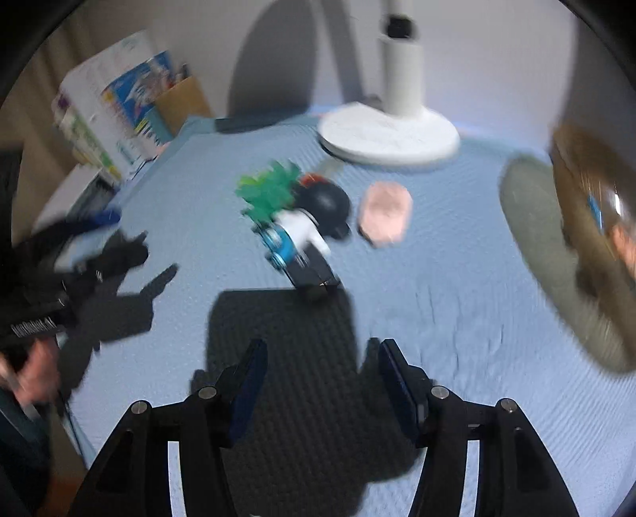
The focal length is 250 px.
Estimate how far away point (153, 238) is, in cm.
21.5
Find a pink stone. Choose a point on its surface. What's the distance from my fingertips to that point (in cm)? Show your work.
Where the fingertips would meet: at (322, 346), depth ≈ 12.9 cm
Pink stone: at (385, 210), depth ≈ 16.4 cm
Ahead = object depth - fingertip depth = 16.4 - 12.9 = 3.5 cm
Right of the fingertips ≈ 4.5 cm
Down from the fingertips ≈ -8.5 cm
Total distance = sqrt(ahead^2 + right^2 + down^2) = sqrt(3.5^2 + 4.5^2 + (-8.5)^2) = 10.2 cm
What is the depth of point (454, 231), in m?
0.158
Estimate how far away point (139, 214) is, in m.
0.250
